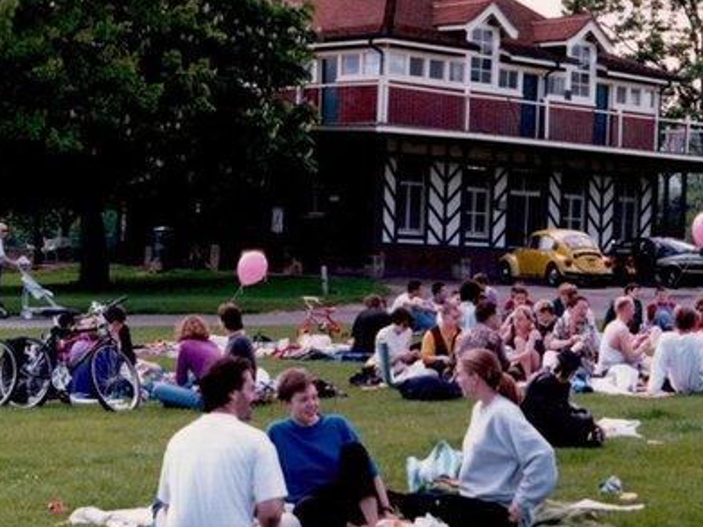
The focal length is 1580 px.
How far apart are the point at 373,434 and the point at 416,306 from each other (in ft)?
36.2

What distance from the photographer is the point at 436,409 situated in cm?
1848

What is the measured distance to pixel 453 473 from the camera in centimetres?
1162

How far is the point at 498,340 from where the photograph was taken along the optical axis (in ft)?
59.1

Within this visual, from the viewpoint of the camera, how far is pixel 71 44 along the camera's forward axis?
3837 cm

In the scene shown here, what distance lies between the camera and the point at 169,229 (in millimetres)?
54012

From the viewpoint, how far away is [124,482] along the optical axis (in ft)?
40.9

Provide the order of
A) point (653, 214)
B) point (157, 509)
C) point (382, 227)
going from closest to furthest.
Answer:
1. point (157, 509)
2. point (382, 227)
3. point (653, 214)

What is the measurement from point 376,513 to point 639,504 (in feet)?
7.64

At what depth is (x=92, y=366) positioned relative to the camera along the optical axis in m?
18.6

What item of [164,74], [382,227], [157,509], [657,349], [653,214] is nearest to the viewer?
[157,509]

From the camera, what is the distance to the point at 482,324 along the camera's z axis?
19213 millimetres

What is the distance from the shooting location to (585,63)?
54.8 metres

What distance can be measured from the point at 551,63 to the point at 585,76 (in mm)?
1866

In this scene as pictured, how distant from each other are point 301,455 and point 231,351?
6.70 m

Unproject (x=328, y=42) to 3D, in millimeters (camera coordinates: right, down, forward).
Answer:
(-741, -7028, 50160)

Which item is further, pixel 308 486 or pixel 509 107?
pixel 509 107

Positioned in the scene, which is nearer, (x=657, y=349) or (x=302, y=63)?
(x=657, y=349)

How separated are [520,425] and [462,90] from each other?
39905 mm

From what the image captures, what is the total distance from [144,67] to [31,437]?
27.5m

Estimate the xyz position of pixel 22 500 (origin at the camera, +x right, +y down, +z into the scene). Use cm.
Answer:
(-241, 174, 1173)

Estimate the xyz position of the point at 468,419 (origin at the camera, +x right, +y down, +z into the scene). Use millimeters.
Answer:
(1269, 1700, 17092)

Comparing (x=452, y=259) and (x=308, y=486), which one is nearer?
(x=308, y=486)
